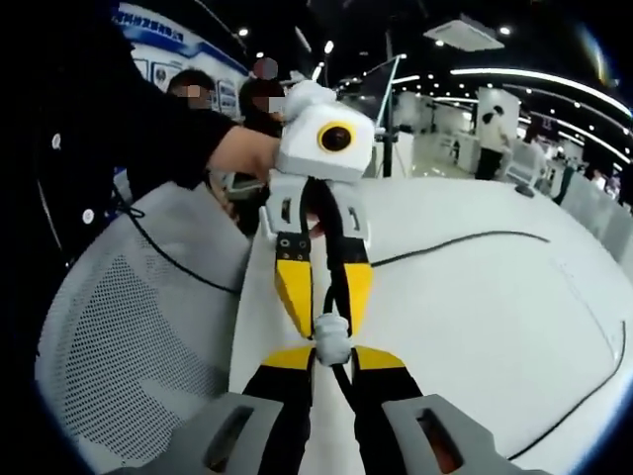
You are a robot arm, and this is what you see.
Input: How wide should I open the fingers to get around the gland @ x=332, y=336, in cm?
Output: 1.9 centimeters
